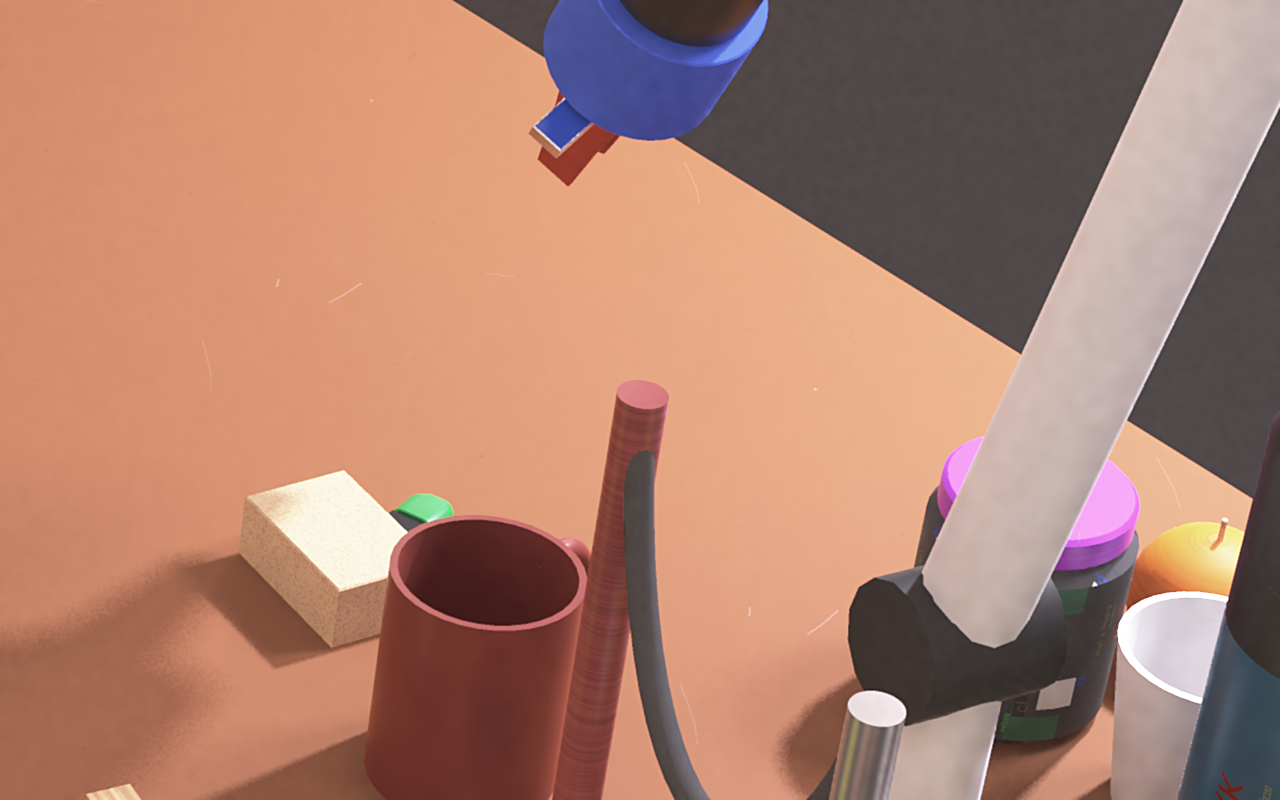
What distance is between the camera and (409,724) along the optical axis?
1.71m

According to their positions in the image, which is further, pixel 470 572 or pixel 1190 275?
pixel 470 572

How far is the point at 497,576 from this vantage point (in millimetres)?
1747

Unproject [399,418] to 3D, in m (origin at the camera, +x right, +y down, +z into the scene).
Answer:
(-0.104, 0.008, 1.956)

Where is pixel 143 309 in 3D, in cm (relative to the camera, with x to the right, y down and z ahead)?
(-22.0, -4.0, 200.2)

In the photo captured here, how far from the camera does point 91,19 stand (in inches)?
87.36

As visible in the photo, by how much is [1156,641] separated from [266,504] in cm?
36.3

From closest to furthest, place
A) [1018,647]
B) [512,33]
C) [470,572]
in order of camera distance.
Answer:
[1018,647] → [470,572] → [512,33]

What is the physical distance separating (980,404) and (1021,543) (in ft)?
1.45

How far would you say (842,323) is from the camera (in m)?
2.07

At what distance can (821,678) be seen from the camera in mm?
1837

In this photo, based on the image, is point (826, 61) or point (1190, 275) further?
point (826, 61)

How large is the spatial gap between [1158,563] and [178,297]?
463 millimetres

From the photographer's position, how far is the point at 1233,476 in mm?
3641

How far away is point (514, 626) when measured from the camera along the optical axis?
5.503 feet

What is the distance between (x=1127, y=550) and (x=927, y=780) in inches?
6.80

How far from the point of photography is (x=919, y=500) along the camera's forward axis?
77.08 inches
